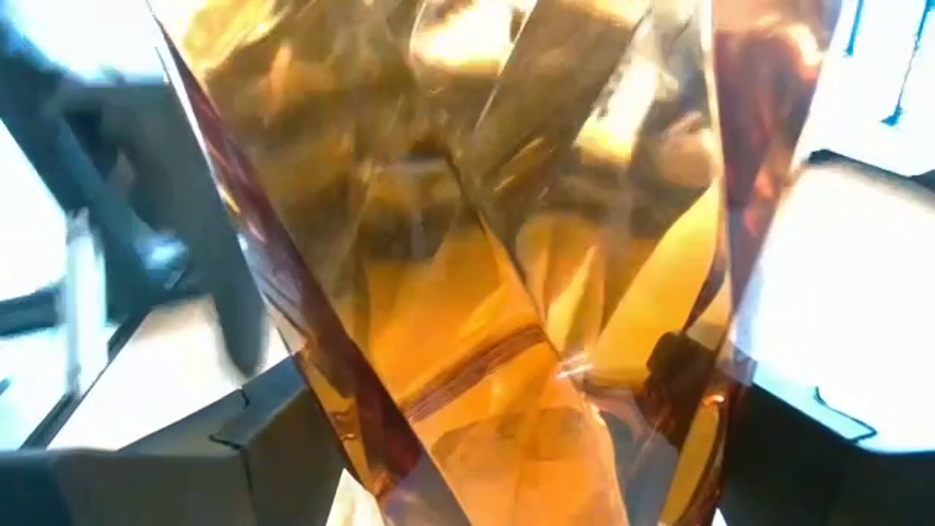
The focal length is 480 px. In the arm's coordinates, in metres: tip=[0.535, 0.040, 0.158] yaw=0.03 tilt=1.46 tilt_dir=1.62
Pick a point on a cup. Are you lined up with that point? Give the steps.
Cup: at (497, 219)
Where the gripper would land, going straight down: below the picture
Gap right in the picture: about 0.001 m
Gap up in the picture: about -0.033 m (measured parallel to the ground, though from here the point appears above the landing spot)
Picture right, in the arm's axes = (cos(yaw), sin(yaw)) = (cos(0.03), sin(0.03)) = (1.000, 0.030)
Picture up, in the arm's axes = (-sin(yaw), cos(yaw)) = (-0.030, 1.000)
Move = gap right * picture right + gap up * picture up = 0.001 * (1.000, 0.030) + (-0.033) * (-0.030, 1.000) = (0.002, -0.033) m
New position = tip + move = (0.535, 0.040) + (0.002, -0.033) = (0.537, 0.007) m
Length of the move = sqrt(0.002^2 + (-0.033)^2) = 0.033 m
Lined up (within 0.02 m)? 0.033 >= 0.02, so no
